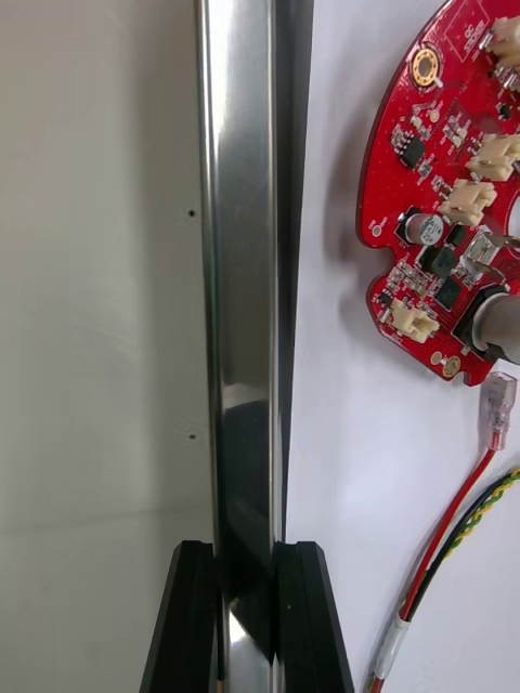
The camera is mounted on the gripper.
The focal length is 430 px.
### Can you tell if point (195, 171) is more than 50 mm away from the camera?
yes

